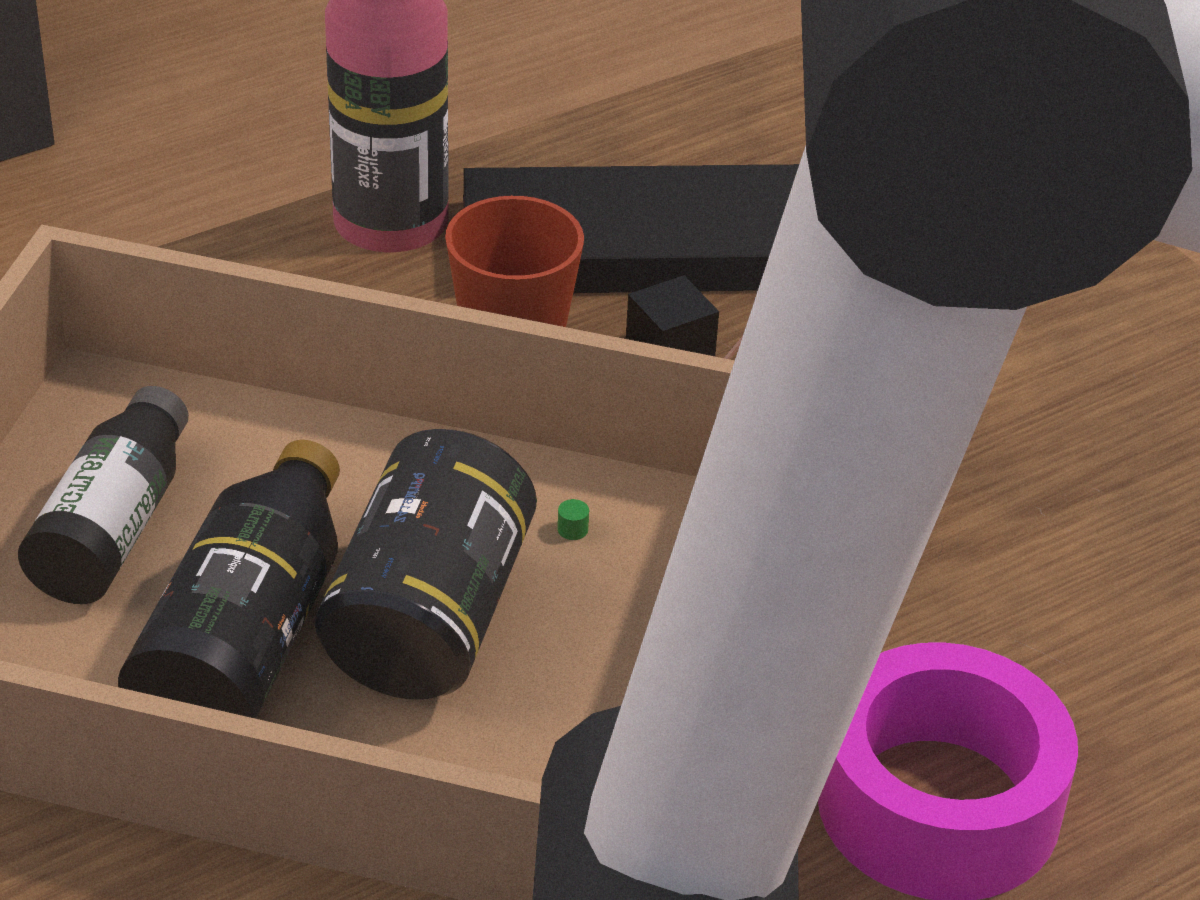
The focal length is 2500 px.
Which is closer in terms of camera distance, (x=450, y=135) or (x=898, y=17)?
(x=898, y=17)

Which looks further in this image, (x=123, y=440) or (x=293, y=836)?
(x=123, y=440)

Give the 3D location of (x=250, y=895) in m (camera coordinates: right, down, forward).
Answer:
(-0.150, 0.191, 1.070)

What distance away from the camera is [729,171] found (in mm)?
1438

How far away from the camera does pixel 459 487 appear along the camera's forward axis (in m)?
1.15

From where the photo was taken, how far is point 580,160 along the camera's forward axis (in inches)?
58.42

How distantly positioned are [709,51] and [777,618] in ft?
6.79

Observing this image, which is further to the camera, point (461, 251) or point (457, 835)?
point (461, 251)

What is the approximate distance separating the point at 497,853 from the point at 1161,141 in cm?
53.9

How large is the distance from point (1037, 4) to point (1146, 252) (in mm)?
889

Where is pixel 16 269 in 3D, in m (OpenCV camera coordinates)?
(-0.296, -0.091, 1.265)

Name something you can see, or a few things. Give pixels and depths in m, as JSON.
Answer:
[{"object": "cap", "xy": [573, 519], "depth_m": 1.228}]

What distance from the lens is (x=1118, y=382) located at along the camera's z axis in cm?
134.9

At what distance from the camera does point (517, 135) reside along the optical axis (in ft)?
4.92

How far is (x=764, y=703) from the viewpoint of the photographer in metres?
0.76

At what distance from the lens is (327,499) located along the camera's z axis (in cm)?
125.2

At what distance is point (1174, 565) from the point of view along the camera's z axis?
124.4cm

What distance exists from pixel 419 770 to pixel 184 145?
164.8 centimetres
